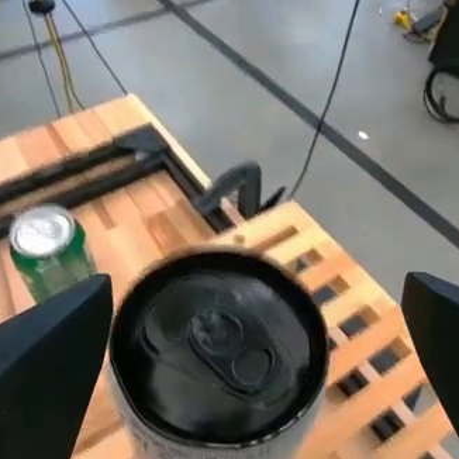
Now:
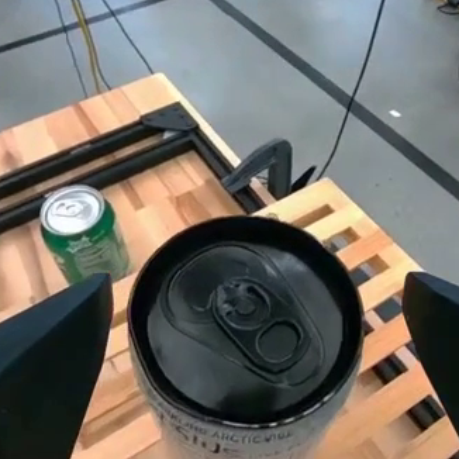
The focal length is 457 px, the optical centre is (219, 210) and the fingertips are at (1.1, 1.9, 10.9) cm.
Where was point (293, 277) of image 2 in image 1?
[262, 305]
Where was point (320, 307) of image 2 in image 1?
[288, 331]
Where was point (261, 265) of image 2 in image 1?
[232, 294]
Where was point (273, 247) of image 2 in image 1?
[243, 274]
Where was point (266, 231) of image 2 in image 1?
[236, 261]
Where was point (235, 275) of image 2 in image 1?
[208, 304]
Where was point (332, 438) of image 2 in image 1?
[304, 453]
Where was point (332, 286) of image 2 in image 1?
[299, 311]
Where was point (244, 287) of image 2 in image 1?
[217, 315]
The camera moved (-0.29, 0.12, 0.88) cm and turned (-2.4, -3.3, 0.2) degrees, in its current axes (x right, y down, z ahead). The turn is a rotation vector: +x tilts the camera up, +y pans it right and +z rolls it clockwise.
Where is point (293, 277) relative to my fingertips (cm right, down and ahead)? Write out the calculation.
In image 1: (262, 305)
Lens distortion: small
Corrected for the turn = (262, 305) rotated by (2.4, 3.3, -0.2) degrees = (289, 286)
Disparity in y = 286 - 277 = 9 px, too small to triangulate
Depth: about 11.6 cm
Right of the camera = (x - centre x) * depth / focal length = (293 - 219) * 11.6 / 457 = 1.9 cm
Down from the camera = (y - centre y) * depth / focal length = (277 - 210) * 11.6 / 457 = 1.7 cm
Offset = (right, down, depth) - fingertips = (1.9, 1.7, 11.6) - (1.1, 1.9, 10.9) = (0.8, -0.2, 0.7) cm
Is that point where the fingertips would close? maybe
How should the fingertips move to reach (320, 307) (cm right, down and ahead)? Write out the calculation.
In image 1: (288, 331)
Lens distortion: small
Corrected for the turn = (288, 331) rotated by (2.4, 3.3, -0.2) degrees = (315, 312)
Disparity in x = 315 - 320 = -5 px, too small to triangulate
Depth: about 11.1 cm
Right of the camera = (x - centre x) * depth / focal length = (320 - 219) * 11.1 / 457 = 2.5 cm
Down from the camera = (y - centre y) * depth / focal length = (307 - 210) * 11.1 / 457 = 2.4 cm
Offset = (right, down, depth) - fingertips = (2.5, 2.4, 11.1) - (1.1, 1.9, 10.9) = (1.4, 0.5, 0.2) cm
Is that point where the fingertips would close? yes
